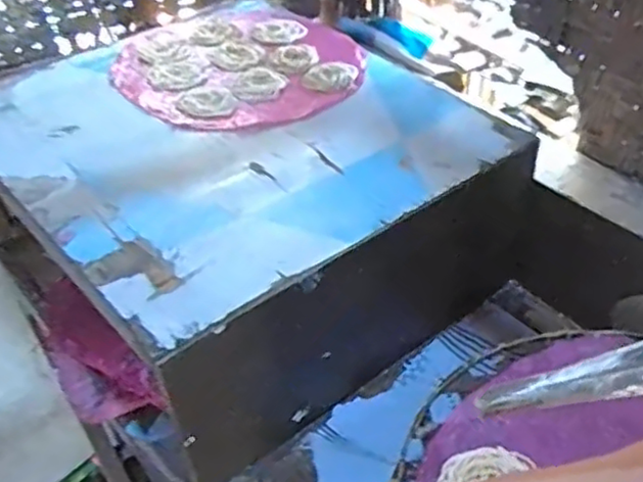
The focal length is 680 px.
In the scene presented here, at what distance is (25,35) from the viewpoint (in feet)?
3.984

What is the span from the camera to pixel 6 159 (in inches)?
32.87

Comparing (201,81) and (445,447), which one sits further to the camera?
(201,81)

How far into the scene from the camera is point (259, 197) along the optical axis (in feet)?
2.484

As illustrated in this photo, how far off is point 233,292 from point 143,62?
504mm

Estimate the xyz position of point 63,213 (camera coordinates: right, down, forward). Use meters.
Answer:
(-0.267, -0.027, 0.742)

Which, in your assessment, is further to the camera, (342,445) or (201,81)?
(201,81)

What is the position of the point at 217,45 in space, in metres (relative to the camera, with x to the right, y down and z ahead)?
(-0.149, -0.284, 1.038)

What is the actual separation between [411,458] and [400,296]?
11.23 inches

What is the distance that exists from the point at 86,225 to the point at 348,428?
0.372 metres

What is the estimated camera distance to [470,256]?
85.1cm

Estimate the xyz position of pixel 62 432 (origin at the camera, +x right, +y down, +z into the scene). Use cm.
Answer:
(-55.9, 41.9, 150.9)

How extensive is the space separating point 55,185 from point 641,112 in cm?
75.8

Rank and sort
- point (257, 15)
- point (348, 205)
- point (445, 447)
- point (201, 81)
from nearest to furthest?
1. point (445, 447)
2. point (348, 205)
3. point (201, 81)
4. point (257, 15)

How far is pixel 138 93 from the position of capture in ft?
3.082

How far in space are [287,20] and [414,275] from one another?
50.9cm

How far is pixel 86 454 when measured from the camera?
5.140 feet

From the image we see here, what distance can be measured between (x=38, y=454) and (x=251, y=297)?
1091 mm

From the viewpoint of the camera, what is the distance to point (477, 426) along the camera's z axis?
551 millimetres

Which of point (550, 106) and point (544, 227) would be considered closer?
point (544, 227)

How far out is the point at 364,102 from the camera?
0.892 m

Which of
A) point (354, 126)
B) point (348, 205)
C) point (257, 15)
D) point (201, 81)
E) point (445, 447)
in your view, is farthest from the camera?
point (257, 15)

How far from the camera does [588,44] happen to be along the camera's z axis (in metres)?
0.977
